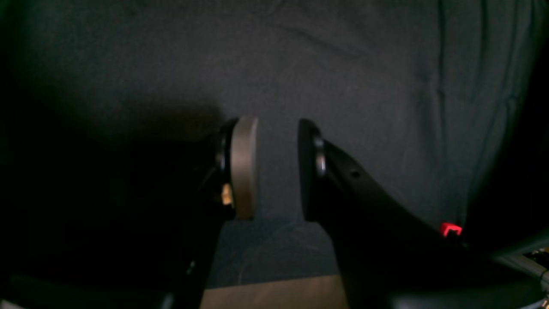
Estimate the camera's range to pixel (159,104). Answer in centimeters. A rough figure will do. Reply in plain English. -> Along the camera's viewing axis, pixel (159,104) is 16 centimeters out.
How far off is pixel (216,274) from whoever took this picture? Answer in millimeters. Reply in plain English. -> Pixel (216,274) has a depth from the camera of 205 millimeters.
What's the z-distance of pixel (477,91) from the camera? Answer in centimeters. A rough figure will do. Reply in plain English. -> Seen from the camera, pixel (477,91) lies at a depth of 26 centimeters.
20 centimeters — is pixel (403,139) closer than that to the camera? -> no
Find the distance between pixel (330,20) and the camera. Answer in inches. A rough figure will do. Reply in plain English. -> From the viewpoint of this photo, pixel (330,20) is 7 inches away.
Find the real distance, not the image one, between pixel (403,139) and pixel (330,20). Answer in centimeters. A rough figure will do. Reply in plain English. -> The estimated distance from pixel (330,20) to pixel (403,139) is 14 centimeters.
